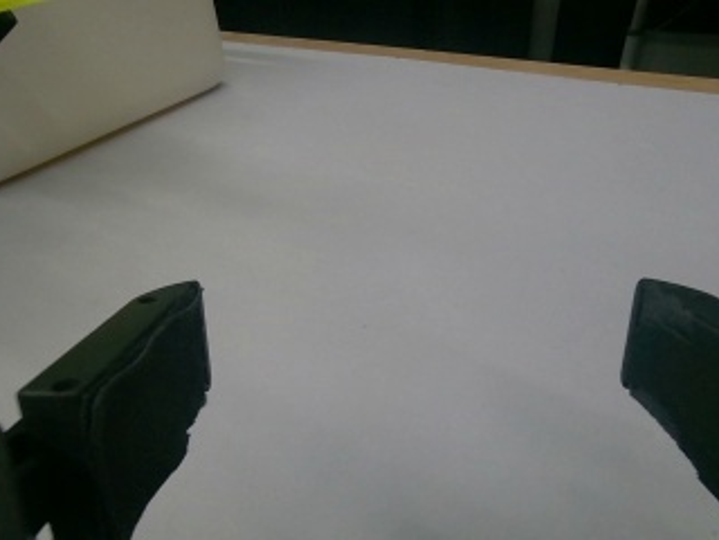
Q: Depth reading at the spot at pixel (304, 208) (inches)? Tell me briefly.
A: About 10.5 in from the camera.
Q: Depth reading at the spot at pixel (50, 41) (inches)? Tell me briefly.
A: About 12.1 in from the camera.
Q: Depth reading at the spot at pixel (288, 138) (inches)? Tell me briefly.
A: About 13.4 in from the camera.
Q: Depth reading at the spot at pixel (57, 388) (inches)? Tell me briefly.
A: About 2.5 in from the camera.
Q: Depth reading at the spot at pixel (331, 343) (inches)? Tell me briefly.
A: About 7.4 in from the camera.
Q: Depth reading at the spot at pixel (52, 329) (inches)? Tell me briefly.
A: About 8.2 in from the camera.
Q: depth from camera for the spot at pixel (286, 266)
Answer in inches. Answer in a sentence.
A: It's 9.0 in away.
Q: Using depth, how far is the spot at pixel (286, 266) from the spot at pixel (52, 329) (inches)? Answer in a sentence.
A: They're about 4.0 in apart.
